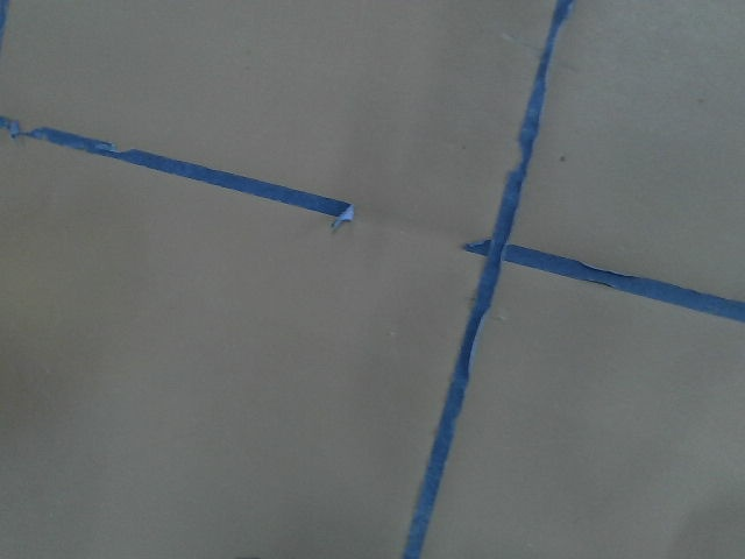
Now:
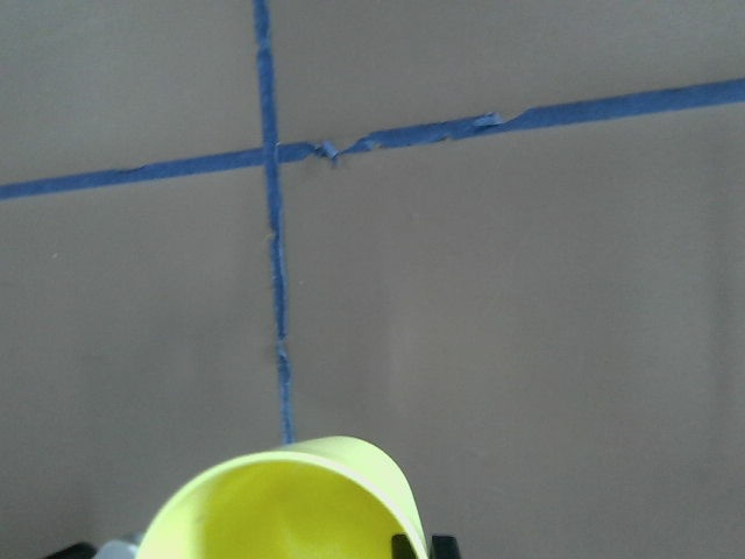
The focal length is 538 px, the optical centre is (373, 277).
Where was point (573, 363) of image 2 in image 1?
[109, 327]
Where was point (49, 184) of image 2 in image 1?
out of view
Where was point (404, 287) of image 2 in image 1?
[32, 241]
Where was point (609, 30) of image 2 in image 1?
[188, 115]
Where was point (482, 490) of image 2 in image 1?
[37, 395]
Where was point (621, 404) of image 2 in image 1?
[126, 363]
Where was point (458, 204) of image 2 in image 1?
[77, 196]
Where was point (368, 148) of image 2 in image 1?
[39, 137]
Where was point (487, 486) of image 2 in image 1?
[40, 392]
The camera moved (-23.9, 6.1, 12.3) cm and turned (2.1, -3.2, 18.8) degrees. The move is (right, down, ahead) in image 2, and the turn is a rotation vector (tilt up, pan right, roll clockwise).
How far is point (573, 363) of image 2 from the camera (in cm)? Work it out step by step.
In image 1: (109, 327)
Lens distortion: small
Corrected for the turn = (109, 327) rotated by (-2.1, 3.2, -18.8) degrees = (176, 422)
Parallax in x = 176 − 573 = -397 px
Pixels from centre = 176 − 373 = -197 px
Depth = (focal length × move right − pixels from centre × move ahead) / parallax = (538 × (-23.9) − (-197) × 12.3) / (-397) = (-12858.2 − (-2423.1)) / (-397) = -10435.1 / (-397) = 26.3 cm
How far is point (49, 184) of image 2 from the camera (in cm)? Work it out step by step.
In image 1: out of view, so can't triangulate
Estimated depth ≈ 35.5 cm
